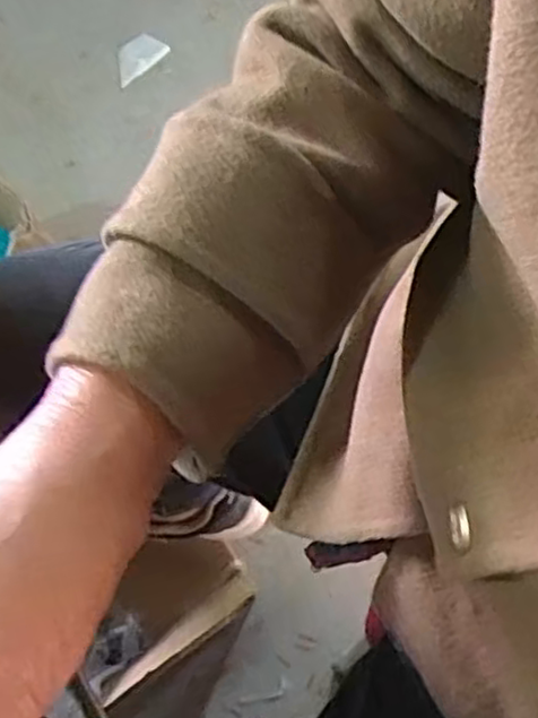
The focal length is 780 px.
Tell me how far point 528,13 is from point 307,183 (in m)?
0.10

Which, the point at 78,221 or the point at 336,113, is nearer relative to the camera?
the point at 336,113

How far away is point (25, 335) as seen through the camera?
0.44 m

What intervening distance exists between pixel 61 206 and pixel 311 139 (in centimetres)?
106.4

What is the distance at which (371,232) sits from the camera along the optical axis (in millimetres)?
290

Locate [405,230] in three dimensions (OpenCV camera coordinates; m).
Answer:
(0.054, -0.051, 0.304)

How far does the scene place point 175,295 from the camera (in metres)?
0.24

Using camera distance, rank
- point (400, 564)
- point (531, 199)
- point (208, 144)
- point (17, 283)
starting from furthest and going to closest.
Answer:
point (17, 283) > point (400, 564) > point (208, 144) > point (531, 199)

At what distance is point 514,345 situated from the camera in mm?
259

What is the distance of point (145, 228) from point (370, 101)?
0.10 meters

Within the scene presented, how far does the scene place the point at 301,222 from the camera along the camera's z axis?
260 mm

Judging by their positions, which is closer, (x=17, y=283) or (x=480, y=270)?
(x=480, y=270)

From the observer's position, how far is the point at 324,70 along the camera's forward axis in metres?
0.28

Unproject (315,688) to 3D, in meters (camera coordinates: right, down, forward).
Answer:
(0.055, 0.380, 0.935)

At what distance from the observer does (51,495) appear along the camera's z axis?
209 millimetres

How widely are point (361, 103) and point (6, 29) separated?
4.570 ft

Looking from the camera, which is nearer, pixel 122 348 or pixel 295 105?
pixel 122 348

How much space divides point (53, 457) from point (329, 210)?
0.12 m

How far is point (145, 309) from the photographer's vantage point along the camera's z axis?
0.767 ft

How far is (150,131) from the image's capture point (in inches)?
49.44

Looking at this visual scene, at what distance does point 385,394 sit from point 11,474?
19.9 cm

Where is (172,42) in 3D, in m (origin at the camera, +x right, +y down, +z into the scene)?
(-0.177, -0.578, 1.389)

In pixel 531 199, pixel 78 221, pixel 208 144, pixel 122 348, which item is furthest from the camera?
pixel 78 221
